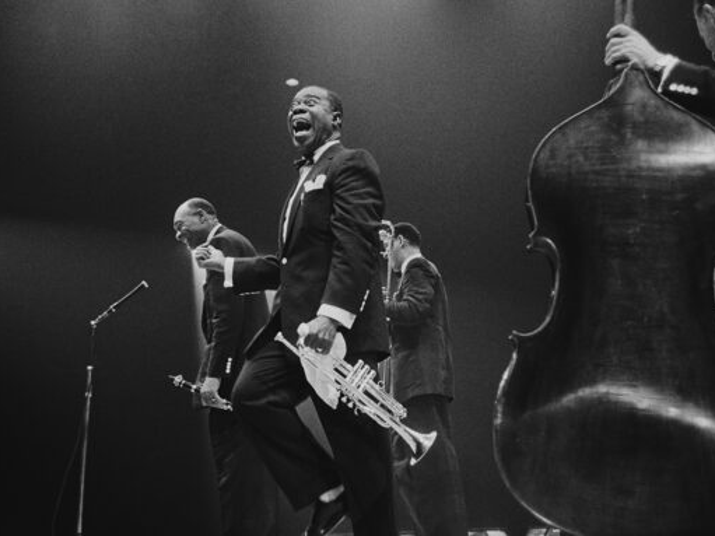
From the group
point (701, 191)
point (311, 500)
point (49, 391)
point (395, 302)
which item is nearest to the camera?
point (701, 191)

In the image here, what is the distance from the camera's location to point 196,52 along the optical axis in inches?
241

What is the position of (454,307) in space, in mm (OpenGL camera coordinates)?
(688, -279, -6211)

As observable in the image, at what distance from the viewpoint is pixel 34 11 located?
5972 millimetres

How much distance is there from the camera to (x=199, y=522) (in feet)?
19.5

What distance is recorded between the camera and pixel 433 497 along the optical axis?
14.9 ft

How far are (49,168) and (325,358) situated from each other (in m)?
3.91

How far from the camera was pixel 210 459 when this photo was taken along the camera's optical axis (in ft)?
19.7

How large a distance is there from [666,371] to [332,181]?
61.0 inches

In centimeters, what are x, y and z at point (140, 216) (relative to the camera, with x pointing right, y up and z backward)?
(-148, 35, -606)

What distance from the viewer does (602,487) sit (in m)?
1.55

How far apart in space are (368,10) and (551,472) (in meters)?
5.12

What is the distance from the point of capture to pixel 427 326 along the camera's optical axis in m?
4.60

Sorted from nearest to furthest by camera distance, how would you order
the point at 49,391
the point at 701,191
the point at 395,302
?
the point at 701,191 < the point at 395,302 < the point at 49,391

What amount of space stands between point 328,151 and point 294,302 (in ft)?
1.85

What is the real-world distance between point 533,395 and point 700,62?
432 cm

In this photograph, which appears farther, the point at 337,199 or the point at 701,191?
the point at 337,199

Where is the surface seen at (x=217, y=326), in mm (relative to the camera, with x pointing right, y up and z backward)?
(-701, -295, -4427)

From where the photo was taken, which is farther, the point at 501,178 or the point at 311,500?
the point at 501,178

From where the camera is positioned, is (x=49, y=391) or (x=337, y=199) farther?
(x=49, y=391)

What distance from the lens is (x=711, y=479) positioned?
1534 millimetres

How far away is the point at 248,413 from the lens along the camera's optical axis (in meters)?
2.80

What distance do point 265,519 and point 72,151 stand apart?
2.90 meters
